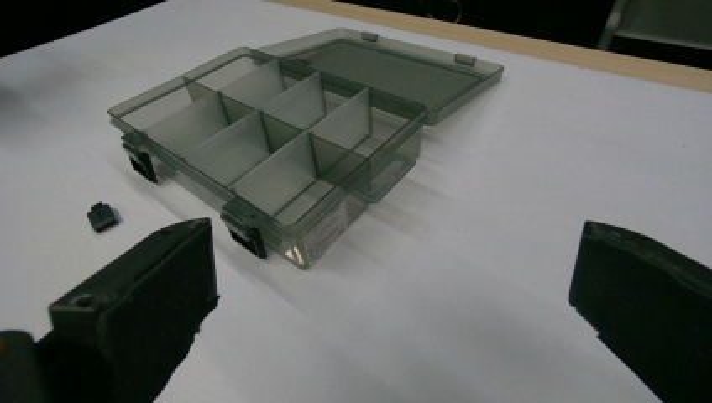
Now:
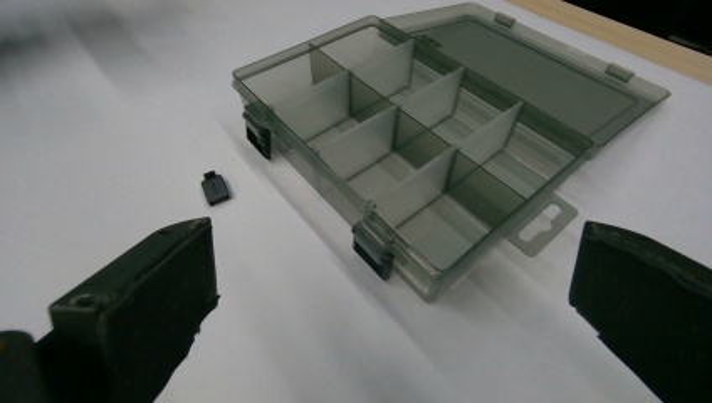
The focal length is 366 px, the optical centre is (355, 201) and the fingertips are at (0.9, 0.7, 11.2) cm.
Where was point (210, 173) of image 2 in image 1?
[97, 205]
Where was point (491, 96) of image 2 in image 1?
[347, 91]
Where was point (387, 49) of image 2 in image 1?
[255, 70]
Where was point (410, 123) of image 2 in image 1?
[276, 124]
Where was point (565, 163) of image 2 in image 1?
[400, 127]
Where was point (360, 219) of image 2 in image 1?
[223, 205]
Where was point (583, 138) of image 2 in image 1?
[419, 106]
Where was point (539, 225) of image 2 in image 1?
[384, 178]
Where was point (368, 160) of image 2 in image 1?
[246, 164]
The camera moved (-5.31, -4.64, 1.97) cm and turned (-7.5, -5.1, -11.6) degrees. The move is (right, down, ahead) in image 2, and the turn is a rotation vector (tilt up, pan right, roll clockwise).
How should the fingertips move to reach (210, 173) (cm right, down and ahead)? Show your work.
Same point in image 1: (97, 205)
Lens distortion: small
Without the rotation = (97, 205) rotated by (7.5, 5.1, 11.6) degrees = (148, 111)
Shift in x = 148 − 210 = -62 px
Pixels from centre = 148 − 355 = -207 px
Depth = (focal length × move right − pixels from centre × move ahead) / shift = (366 × (-5.31) − (-207) × 1.97) / (-62) = (-1943.46 − (-407.79)) / (-62) = -1535.67 / (-62) = 24.8 cm
Right of the camera = (x − centre x) × depth / focal length = (210 − 355) × 24.8 / 366 = -9.8 cm
Down from the camera = (y − centre y) × depth / focal length = (173 − 201) × 24.8 / 366 = -1.9 cm
Offset = (right, down, depth) − fingertips = (-9.8, -1.9, 24.8) − (0.9, 0.7, 11.2) = (-10.7, -2.6, 13.6) cm
Between the fingers? no
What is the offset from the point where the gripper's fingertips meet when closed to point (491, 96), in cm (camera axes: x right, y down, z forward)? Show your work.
Same point in image 1: (347, 91)
Lens distortion: small
Without the rotation = (347, 91) rotated by (7.5, 5.1, 11.6) degrees = (408, 40)
Shift in x = 408 − 491 = -83 px
Pixels from centre = 408 − 355 = 53 px
Depth = (focal length × move right − pixels from centre × move ahead) / shift = (366 × (-5.31) − 53 × 1.97) / (-83) = (-1943.46 − 104.41) / (-83) = -2047.87 / (-83) = 24.7 cm
Right of the camera = (x − centre x) × depth / focal length = (491 − 355) × 24.7 / 366 = 9.2 cm
Down from the camera = (y − centre y) × depth / focal length = (96 − 201) × 24.7 / 366 = -7.1 cm
Offset = (right, down, depth) − fingertips = (9.2, -7.1, 24.7) − (0.9, 0.7, 11.2) = (8.3, -7.8, 13.5) cm
Between the fingers? no
